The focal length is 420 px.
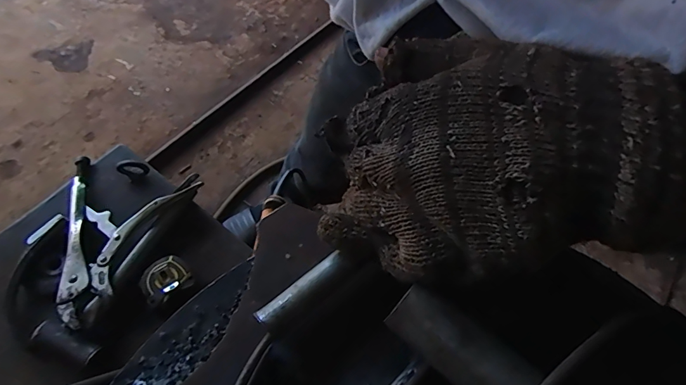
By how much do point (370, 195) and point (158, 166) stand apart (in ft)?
3.55

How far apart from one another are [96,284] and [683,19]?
56.9 centimetres

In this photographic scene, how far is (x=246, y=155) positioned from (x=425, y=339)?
111.6 centimetres

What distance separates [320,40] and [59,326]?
1.23 m

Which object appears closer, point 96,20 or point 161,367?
point 161,367

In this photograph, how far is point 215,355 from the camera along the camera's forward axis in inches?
8.86

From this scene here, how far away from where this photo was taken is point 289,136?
50.78 inches

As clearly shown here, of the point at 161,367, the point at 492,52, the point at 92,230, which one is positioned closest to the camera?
the point at 492,52

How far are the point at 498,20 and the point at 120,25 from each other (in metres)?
1.70

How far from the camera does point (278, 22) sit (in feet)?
5.04

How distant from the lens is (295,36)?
1.51 metres

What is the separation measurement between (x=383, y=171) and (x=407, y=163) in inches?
0.58

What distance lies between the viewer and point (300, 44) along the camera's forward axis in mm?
1469

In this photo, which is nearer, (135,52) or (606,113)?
(606,113)

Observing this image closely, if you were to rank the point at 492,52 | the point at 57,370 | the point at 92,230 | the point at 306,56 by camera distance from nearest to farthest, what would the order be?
1. the point at 492,52
2. the point at 57,370
3. the point at 92,230
4. the point at 306,56

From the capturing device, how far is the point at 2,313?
490 millimetres

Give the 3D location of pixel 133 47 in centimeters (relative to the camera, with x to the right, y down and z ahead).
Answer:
(-73.0, -50.5, 147.3)

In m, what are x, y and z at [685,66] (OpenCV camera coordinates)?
(0.141, -0.052, 0.174)

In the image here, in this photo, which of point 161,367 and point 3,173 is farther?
point 3,173

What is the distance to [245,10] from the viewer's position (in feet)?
5.14

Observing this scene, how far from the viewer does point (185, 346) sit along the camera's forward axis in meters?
0.24

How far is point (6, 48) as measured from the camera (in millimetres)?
1492

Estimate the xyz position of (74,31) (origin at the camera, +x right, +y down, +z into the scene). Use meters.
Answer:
(-0.970, -0.583, 1.527)
